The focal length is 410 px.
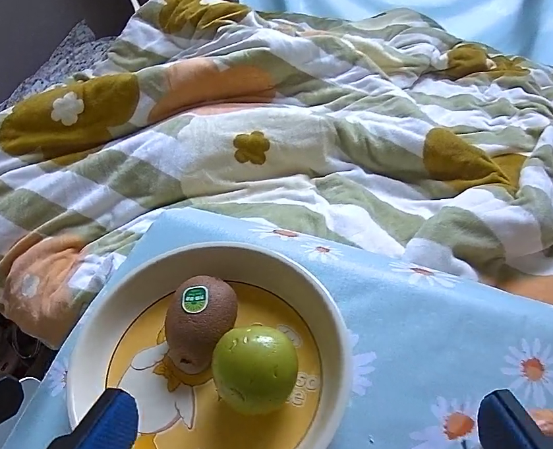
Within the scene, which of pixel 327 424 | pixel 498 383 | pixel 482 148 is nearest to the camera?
pixel 327 424

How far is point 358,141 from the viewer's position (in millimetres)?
682

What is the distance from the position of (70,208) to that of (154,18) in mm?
578

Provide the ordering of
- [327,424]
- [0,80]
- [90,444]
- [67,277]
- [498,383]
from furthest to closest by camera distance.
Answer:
[0,80], [67,277], [498,383], [327,424], [90,444]

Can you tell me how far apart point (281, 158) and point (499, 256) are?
390 mm

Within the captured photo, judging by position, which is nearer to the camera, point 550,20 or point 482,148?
point 482,148

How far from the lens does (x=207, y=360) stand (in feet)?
0.869

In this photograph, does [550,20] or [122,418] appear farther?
[550,20]

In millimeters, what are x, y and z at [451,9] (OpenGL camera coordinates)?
(569, 753, -1146)

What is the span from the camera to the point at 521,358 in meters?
0.248

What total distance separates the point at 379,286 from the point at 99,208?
56.8cm

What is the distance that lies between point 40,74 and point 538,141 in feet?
4.322

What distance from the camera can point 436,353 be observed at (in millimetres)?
263

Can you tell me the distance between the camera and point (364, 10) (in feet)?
4.217

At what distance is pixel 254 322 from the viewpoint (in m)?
0.293

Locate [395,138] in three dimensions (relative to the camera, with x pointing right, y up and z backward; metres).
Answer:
(0.199, 0.150, -0.663)

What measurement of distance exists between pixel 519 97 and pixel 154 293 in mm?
876

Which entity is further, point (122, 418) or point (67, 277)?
point (67, 277)

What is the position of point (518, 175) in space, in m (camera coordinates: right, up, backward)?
(0.406, 0.097, -0.598)

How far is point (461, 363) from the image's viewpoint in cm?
25.4

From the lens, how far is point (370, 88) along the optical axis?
80.0 cm

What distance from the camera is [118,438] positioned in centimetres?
9.5

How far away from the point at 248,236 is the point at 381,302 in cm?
13.5
